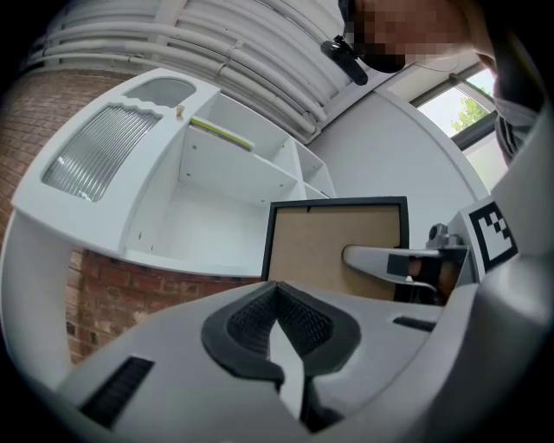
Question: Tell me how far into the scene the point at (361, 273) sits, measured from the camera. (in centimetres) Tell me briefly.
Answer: Roughly 13.5 centimetres from the viewpoint.

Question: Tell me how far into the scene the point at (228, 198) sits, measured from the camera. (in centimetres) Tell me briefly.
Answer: Roughly 52.7 centimetres from the viewpoint.

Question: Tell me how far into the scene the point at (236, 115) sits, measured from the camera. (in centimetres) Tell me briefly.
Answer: Roughly 47.7 centimetres from the viewpoint.

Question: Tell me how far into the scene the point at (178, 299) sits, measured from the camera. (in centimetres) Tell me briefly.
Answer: Roughly 33.8 centimetres from the viewpoint.

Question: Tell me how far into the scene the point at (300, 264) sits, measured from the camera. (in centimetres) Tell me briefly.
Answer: Roughly 17.9 centimetres from the viewpoint.

